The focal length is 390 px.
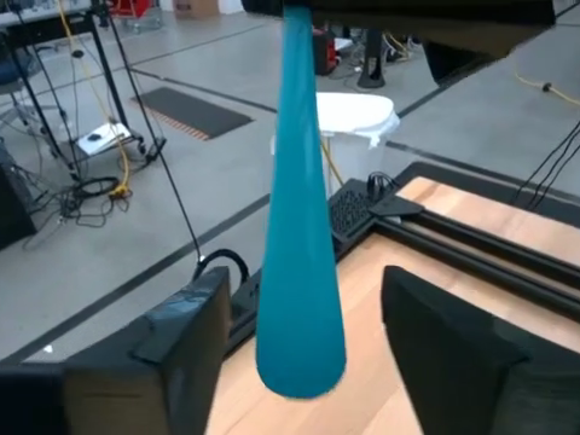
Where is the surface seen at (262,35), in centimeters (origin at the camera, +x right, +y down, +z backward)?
(-37.3, -242.6, -521.4)

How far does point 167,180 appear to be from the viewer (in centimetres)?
249.1

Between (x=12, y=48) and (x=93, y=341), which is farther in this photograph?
(x=12, y=48)

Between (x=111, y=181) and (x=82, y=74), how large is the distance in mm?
1823

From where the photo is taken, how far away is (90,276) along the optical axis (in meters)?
1.82

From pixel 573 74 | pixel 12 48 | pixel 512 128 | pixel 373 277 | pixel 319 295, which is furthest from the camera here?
pixel 573 74

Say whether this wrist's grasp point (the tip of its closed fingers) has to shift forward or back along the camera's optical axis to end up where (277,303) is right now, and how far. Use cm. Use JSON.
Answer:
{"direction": "back", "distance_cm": 2.6}

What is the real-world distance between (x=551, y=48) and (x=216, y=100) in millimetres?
3048

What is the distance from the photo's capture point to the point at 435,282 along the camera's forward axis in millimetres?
511

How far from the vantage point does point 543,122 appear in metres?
2.59

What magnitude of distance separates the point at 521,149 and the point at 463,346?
2.68 metres

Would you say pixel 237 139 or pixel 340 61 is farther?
pixel 340 61

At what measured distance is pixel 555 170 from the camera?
2144 mm

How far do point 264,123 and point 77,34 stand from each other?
1373 millimetres

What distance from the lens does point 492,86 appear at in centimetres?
315.6

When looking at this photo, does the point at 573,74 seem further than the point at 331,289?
Yes

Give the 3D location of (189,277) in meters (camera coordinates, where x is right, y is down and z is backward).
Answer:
(-0.464, 0.273, -1.762)

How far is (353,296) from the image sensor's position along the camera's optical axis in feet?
1.64

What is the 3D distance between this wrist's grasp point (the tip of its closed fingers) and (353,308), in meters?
0.39

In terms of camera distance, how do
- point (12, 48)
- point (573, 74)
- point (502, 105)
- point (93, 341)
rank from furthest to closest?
point (573, 74) → point (502, 105) → point (12, 48) → point (93, 341)

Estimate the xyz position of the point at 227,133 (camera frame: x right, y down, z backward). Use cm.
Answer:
(-47.8, -63.7, -295.9)

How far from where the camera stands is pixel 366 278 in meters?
0.52

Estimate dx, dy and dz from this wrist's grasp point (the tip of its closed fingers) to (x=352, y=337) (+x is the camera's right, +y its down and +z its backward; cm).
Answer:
(6.6, 11.8, -34.1)

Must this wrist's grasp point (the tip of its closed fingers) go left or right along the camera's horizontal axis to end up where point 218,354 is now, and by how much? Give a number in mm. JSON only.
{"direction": "left", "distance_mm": 20}

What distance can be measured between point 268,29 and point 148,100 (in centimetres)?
242.3

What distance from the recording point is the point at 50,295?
1.73 meters

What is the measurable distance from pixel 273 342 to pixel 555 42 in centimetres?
469.2
